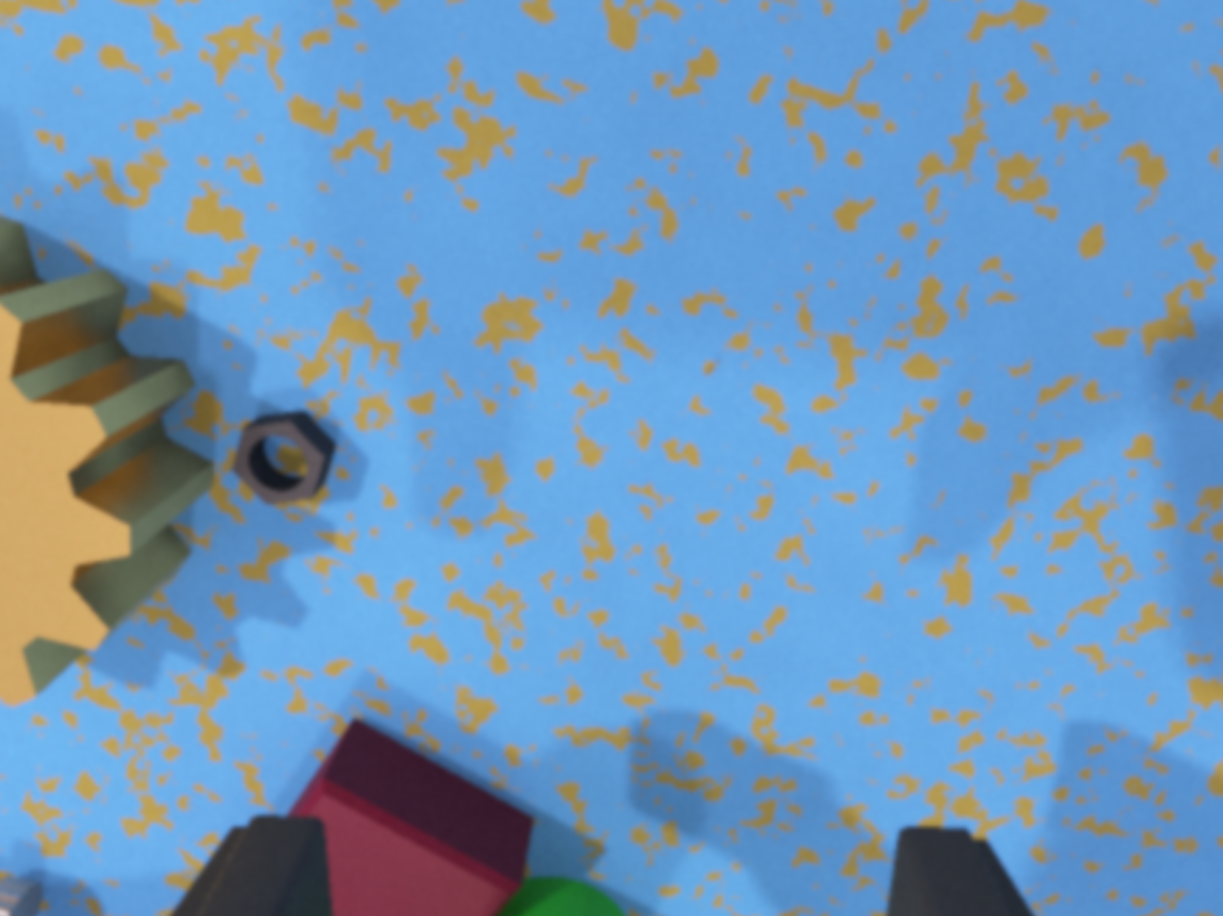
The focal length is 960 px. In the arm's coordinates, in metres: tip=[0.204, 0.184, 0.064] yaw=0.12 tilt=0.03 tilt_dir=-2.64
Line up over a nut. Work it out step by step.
Nut: pixel (269, 474)
Spot straight below the gripper: (628, 645)
Error right in the picture ~ -0.044 m
Error up in the picture ~ 0.023 m
Picture right, in the arm's axes = (cos(yaw), sin(yaw)) = (cos(0.12), sin(0.12)) = (0.993, 0.120)
Picture up, in the arm's axes = (-sin(yaw), cos(yaw)) = (-0.120, 0.993)
Move = error right * picture right + error up * picture up = -0.044 * (0.993, 0.120) + 0.023 * (-0.120, 0.993) = (-0.046, 0.018) m
Target = tip + move = (0.204, 0.184) + (-0.046, 0.018) = (0.158, 0.202) m
Distance to move = sqrt((-0.046)**2 + 0.018**2) = 0.049 m
Lined up before moving (within 0.02 m)? 0.049 >= 0.02, so no
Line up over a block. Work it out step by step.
Block: pixel (404, 880)
Spot straight below the gripper: (628, 645)
Error right in the picture ~ -0.026 m
Error up in the picture ~ -0.026 m
Picture right, in the arm's axes = (cos(yaw), sin(yaw)) = (cos(0.12), sin(0.12)) = (0.993, 0.120)
Picture up, in the arm's axes = (-sin(yaw), cos(yaw)) = (-0.120, 0.993)
Move = error right * picture right + error up * picture up = -0.026 * (0.993, 0.120) + (-0.026) * (-0.120, 0.993) = (-0.023, -0.029) m
Target = tip + move = (0.204, 0.184) + (-0.023, -0.029) = (0.181, 0.155) m
Distance to move = sqrt((-0.023)**2 + (-0.029)**2) = 0.037 m
Lined up before moving (within 0.02 m)? 0.037 >= 0.02, so no
